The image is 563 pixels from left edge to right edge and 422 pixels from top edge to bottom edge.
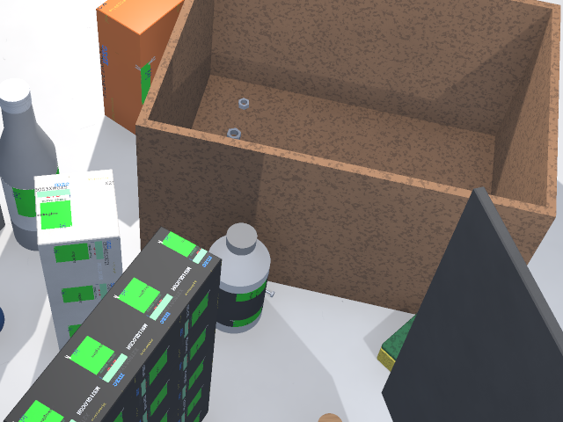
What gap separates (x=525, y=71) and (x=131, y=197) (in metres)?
0.49

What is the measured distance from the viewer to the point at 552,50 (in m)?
0.97

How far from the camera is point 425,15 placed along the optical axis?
105.6 centimetres

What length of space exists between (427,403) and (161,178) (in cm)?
34.5

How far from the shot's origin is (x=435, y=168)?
3.763 ft

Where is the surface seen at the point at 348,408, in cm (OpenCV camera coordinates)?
(7.0, 20.5, 94.8)

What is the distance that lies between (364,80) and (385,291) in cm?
29.9

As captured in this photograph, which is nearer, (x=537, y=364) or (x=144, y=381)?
(x=537, y=364)

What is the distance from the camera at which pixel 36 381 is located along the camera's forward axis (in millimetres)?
621

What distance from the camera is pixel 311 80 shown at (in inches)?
46.23

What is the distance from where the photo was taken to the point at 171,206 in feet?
3.12

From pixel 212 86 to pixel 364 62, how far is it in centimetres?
20.3

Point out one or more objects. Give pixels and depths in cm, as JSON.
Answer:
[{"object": "box", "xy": [132, 52], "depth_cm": 101.6}, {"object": "bottle", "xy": [22, 158], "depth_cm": 89.8}]

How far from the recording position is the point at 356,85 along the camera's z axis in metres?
1.17

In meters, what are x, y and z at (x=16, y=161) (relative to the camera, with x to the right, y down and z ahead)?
(-0.263, -0.049, 0.899)

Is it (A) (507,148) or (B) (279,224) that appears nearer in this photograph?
(B) (279,224)

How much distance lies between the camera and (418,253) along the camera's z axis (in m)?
0.93
